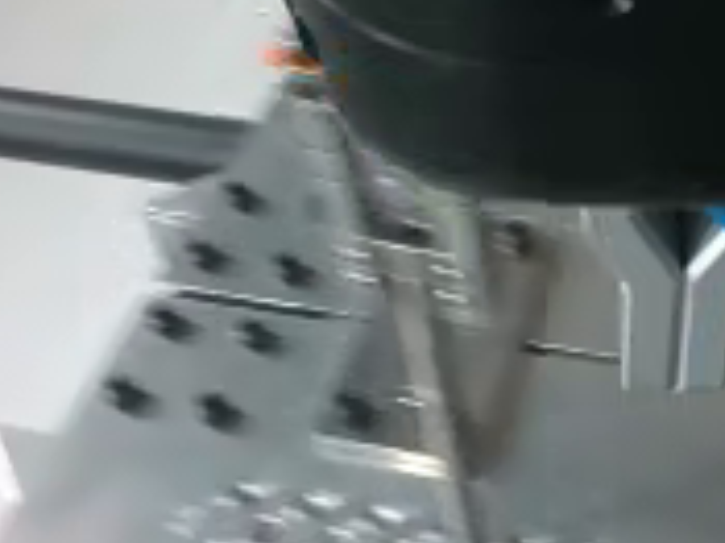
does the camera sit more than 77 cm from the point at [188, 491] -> no
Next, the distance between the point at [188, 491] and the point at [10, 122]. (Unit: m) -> Somewhere around 0.243 m.
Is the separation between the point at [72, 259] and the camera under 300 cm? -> yes
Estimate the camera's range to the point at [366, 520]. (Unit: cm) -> The point at [366, 520] sits about 35.2 cm away.
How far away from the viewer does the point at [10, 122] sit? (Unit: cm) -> I'd say 55.5 cm.
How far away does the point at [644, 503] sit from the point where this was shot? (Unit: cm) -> Estimated at 34.0 cm.
